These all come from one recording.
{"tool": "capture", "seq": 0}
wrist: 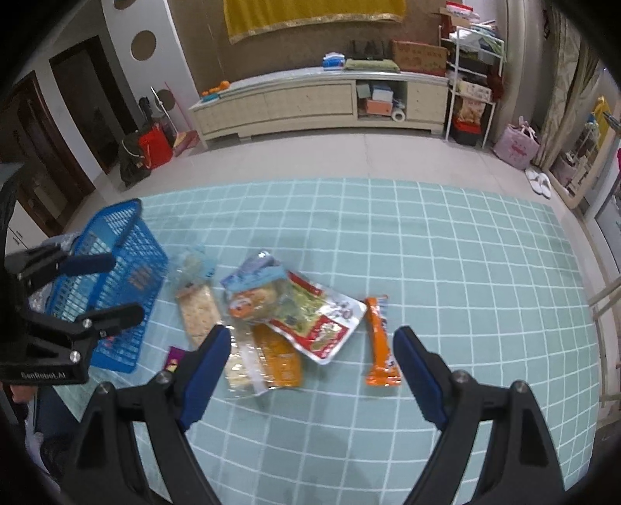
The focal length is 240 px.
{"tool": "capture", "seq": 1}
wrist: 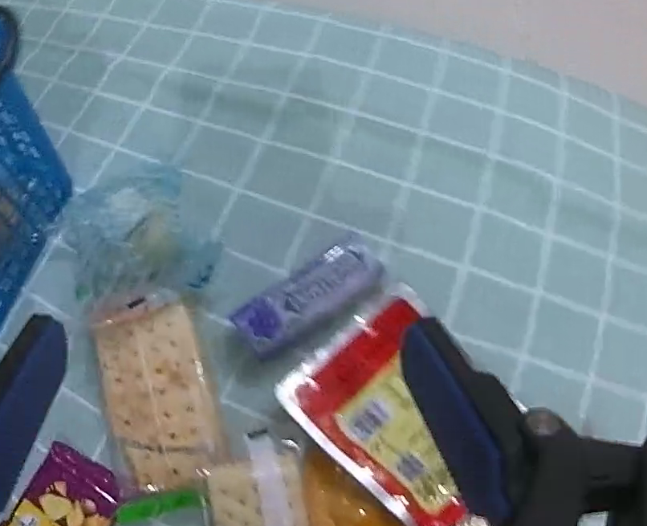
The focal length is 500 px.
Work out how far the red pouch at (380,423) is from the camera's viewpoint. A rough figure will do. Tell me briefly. Around 198 mm.
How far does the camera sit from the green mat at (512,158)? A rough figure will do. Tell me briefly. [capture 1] I'd say 250 mm.
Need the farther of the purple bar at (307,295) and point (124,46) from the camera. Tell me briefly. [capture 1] I think point (124,46).
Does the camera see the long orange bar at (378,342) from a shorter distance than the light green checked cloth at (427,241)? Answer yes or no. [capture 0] yes
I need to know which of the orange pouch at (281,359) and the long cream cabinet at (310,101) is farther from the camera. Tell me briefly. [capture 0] I'd go with the long cream cabinet.
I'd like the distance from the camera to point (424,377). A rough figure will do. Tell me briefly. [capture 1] About 104 mm from the camera.
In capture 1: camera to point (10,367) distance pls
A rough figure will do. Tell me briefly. About 82 mm from the camera.
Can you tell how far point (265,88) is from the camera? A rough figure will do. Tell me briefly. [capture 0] It's 1120 mm away.
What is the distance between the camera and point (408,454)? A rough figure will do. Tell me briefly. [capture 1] Maybe 193 mm.
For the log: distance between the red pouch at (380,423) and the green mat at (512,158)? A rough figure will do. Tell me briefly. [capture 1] About 152 mm, straight-line.
